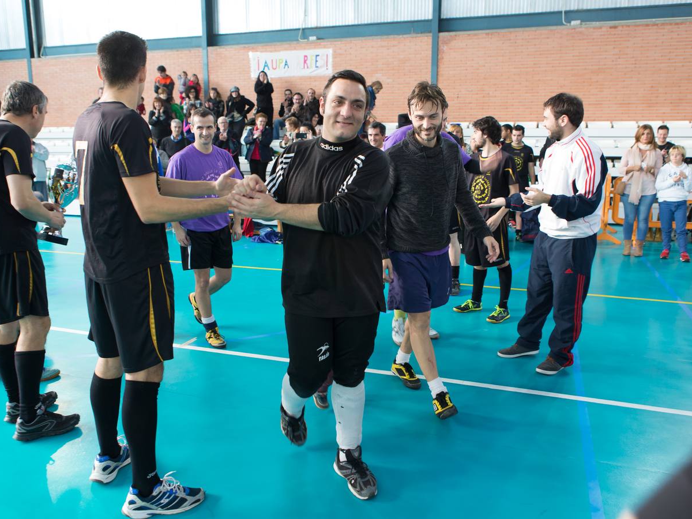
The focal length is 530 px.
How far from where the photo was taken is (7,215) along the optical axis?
10.7 feet

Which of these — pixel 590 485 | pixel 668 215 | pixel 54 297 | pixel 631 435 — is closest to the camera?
pixel 590 485

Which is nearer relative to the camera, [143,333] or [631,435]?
[143,333]

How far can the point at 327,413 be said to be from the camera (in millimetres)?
3590

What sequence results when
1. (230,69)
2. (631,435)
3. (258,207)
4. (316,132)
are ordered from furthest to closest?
(230,69), (316,132), (631,435), (258,207)

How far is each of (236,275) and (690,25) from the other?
1295 centimetres

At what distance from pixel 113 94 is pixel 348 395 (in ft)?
5.98

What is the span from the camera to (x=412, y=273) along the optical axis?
351 cm

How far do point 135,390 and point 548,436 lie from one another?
2.44 m

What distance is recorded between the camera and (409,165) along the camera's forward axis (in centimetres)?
345

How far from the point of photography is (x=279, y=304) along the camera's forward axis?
610 cm

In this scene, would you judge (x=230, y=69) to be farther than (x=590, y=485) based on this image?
Yes

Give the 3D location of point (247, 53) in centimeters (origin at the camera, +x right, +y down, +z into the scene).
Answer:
(-312, -654, 1679)

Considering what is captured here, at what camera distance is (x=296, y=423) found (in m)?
2.94

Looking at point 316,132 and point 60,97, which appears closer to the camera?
point 316,132

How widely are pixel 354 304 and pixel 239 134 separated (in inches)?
510

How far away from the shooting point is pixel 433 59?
15.2 meters

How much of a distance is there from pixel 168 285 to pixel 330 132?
1.06 metres

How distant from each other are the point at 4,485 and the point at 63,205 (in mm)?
2737

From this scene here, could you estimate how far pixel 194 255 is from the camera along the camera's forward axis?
15.5 feet

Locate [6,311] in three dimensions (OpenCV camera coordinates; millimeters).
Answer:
(-2088, 317, 3273)

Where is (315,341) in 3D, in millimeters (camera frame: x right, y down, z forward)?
(-151, 402, 2596)

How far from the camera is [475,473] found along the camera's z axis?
292cm
